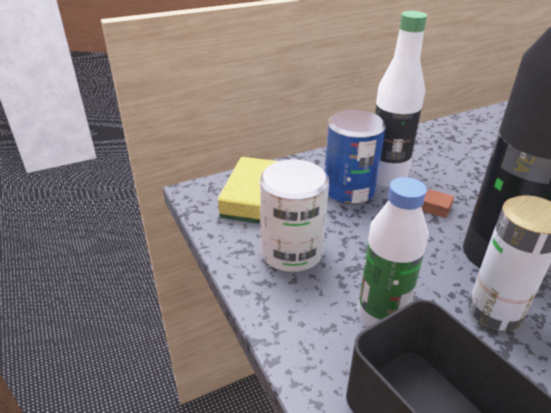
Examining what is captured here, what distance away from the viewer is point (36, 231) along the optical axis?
6.411 ft

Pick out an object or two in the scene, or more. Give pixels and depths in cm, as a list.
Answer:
- can (353, 155): 59.6 cm
- bottle (401, 100): 60.2 cm

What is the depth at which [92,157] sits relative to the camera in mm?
2416

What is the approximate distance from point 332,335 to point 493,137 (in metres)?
0.525

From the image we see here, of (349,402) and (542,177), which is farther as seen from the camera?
(542,177)

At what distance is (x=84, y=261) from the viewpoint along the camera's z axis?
1.809 metres

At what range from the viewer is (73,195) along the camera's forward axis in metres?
2.161

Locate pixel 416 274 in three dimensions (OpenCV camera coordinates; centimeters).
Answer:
(13.0, 6.2, 43.4)

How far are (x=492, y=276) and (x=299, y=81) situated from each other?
1.969 feet

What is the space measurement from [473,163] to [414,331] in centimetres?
39.8

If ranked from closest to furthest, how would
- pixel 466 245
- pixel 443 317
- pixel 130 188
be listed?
pixel 443 317, pixel 466 245, pixel 130 188

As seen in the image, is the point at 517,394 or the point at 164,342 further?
the point at 164,342

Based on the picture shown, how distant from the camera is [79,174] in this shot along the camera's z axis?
2.309m

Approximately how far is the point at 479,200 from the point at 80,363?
1324mm

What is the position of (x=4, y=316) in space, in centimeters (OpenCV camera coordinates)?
(-91.4, 37.0, 158.9)

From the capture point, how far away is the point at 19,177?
7.484 ft

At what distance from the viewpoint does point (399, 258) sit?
0.415 meters

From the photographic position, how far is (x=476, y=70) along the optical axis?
1.144 meters
